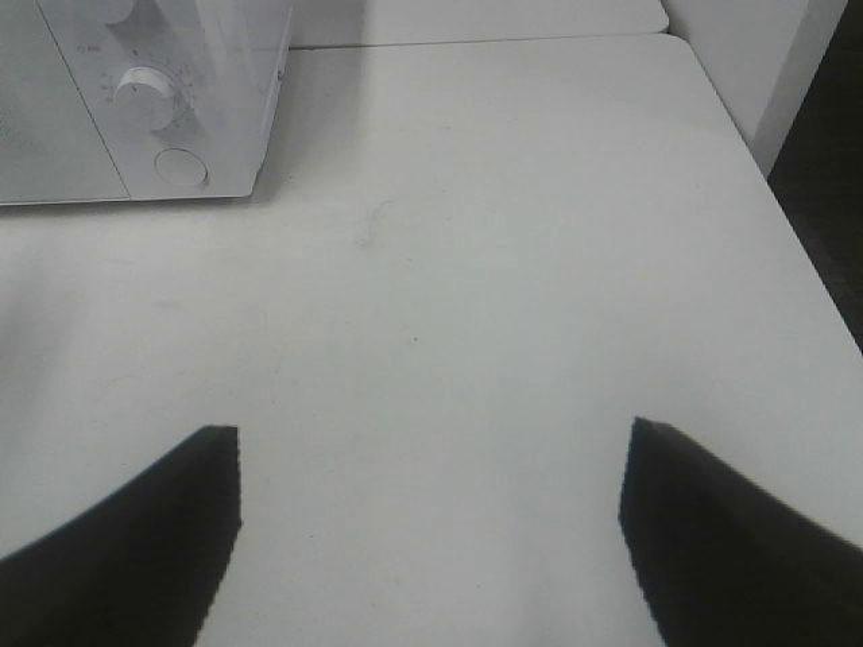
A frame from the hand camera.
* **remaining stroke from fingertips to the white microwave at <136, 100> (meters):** 0.35
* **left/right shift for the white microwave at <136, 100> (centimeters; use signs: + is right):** -18
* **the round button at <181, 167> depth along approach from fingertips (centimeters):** 40
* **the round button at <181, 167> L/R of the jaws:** left
